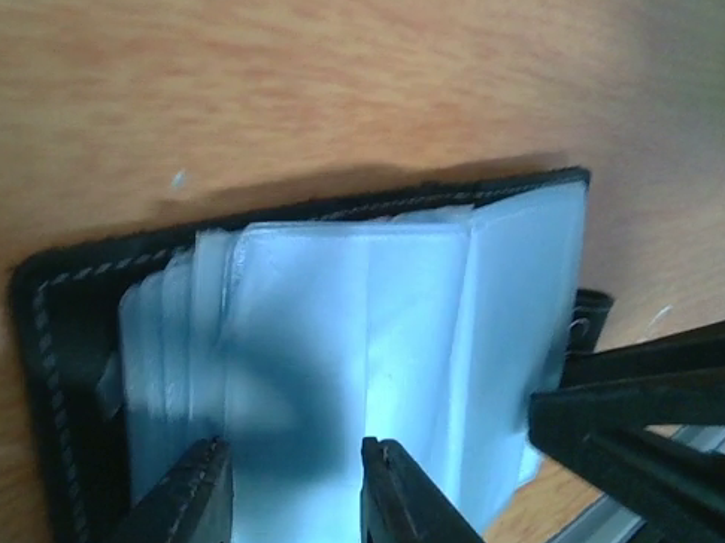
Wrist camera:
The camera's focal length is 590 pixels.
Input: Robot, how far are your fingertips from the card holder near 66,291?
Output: That's about 47 mm.
